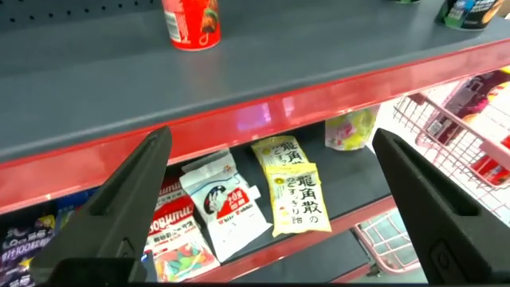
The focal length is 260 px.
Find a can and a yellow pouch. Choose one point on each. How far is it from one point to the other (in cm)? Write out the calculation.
Can: pixel (192, 18), depth ≈ 30.5 cm
Yellow pouch: pixel (300, 214), depth ≈ 59.7 cm
Offset across the image ≈ 35.0 cm
Depth offset = 59.7 - 30.5 = 29.2 cm
Total distance = sqrt(offset across the image^2 + depth offset^2) = sqrt(35.0^2 + 29.2^2) = 45.6 cm
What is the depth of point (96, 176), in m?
0.23
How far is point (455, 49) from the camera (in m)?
0.33
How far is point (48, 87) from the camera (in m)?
0.28
